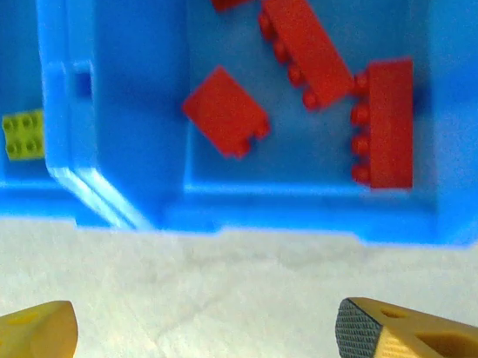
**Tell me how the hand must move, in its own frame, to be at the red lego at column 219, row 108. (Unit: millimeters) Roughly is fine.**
right 8, up 29, forward 122

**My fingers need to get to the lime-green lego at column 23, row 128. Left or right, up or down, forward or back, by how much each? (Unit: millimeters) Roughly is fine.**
left 124, up 8, forward 159

